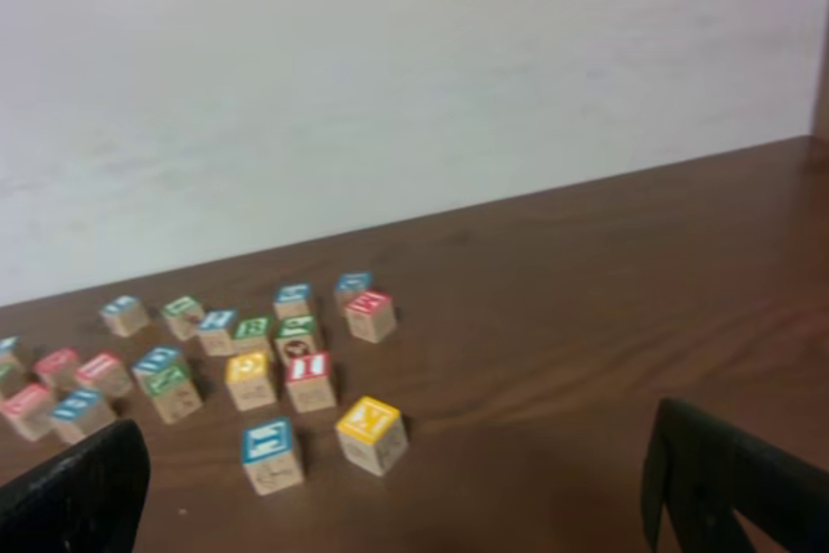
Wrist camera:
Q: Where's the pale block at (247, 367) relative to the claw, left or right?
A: left
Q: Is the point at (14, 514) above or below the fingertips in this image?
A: below
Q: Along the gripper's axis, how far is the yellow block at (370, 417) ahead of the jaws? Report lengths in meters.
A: 0.172 meters
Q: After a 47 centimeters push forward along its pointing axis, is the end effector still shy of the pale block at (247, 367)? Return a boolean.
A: false
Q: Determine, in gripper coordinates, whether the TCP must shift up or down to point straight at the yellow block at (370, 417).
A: down
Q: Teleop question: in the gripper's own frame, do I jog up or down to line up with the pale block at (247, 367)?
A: down
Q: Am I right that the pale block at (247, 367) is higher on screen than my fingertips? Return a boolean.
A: true
